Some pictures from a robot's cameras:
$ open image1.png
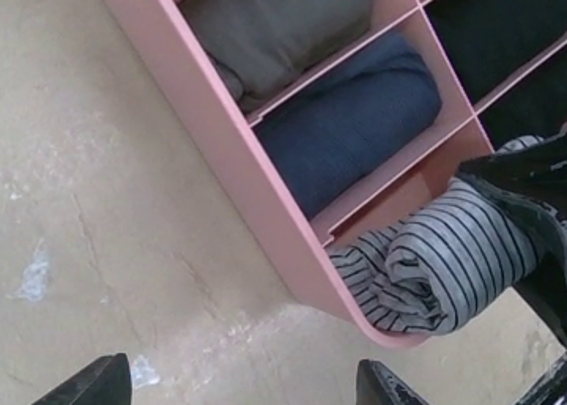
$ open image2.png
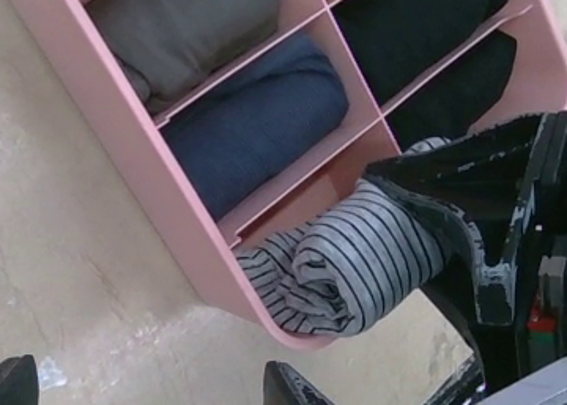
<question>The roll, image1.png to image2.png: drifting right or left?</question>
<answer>left</answer>
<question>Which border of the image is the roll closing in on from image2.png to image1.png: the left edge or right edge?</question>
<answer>right edge</answer>
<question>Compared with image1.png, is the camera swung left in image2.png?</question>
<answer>no</answer>
